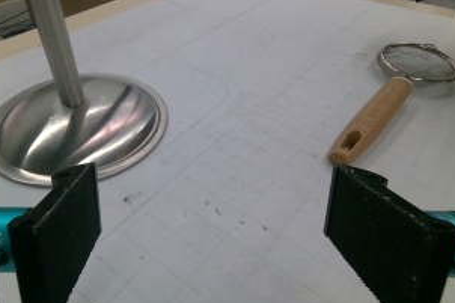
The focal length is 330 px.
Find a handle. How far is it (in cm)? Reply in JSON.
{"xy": [365, 125], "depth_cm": 24.3}
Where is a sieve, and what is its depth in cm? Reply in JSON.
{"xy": [416, 65], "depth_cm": 34.5}
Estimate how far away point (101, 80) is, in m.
0.310
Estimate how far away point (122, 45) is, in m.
0.376
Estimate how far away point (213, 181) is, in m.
0.227
